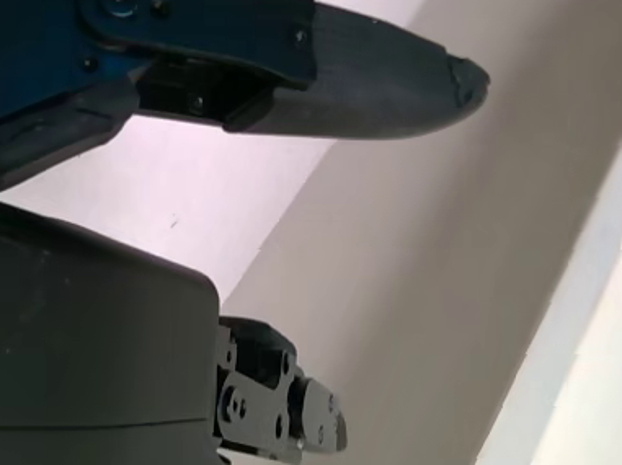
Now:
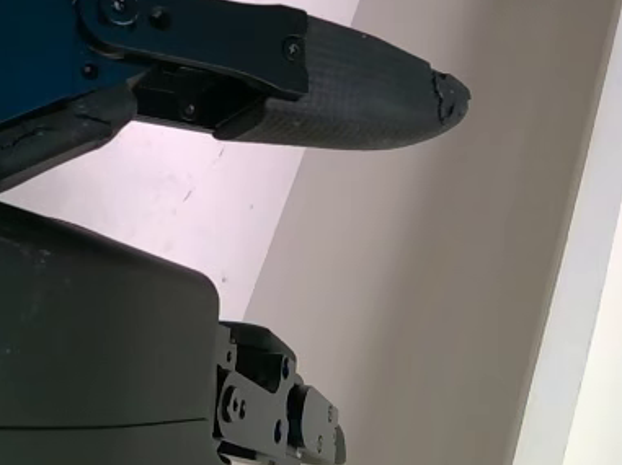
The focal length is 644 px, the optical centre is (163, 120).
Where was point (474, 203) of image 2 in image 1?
[426, 333]
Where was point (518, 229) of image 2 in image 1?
[464, 370]
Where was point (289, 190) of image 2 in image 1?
[242, 277]
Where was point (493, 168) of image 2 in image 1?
[452, 303]
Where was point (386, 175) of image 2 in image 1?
[344, 284]
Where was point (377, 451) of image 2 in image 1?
out of view
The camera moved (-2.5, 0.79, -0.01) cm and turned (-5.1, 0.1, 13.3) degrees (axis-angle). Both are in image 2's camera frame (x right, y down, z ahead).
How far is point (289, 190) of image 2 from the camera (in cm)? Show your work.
Same point in image 1: (242, 277)
Lens distortion: small
Corrected for the turn = (242, 277) rotated by (5.1, -0.1, -13.3) degrees = (266, 196)
Disparity in x = 266 - 289 = -23 px
Pixels from centre = 266 - 163 = 103 px
Depth = (focal length * move right - pixels from centre * move ahead) / disparity = (644 * (-2.5) - 103 * (-0.01)) / (-23) = (-1610 - (-1.03)) / (-23) = -1608.97 / (-23) = 70.0 cm
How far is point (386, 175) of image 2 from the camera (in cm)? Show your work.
Same point in image 1: (344, 284)
Lens distortion: small
Corrected for the turn = (344, 284) rotated by (5.1, -0.1, -13.3) degrees = (366, 180)
Disparity in x = 366 - 386 = -20 px
Pixels from centre = 366 - 163 = 203 px
Depth = (focal length * move right - pixels from centre * move ahead) / disparity = (644 * (-2.5) - 203 * (-0.01)) / (-20) = (-1610 - (-2.03)) / (-20) = -1607.97 / (-20) = 80.4 cm
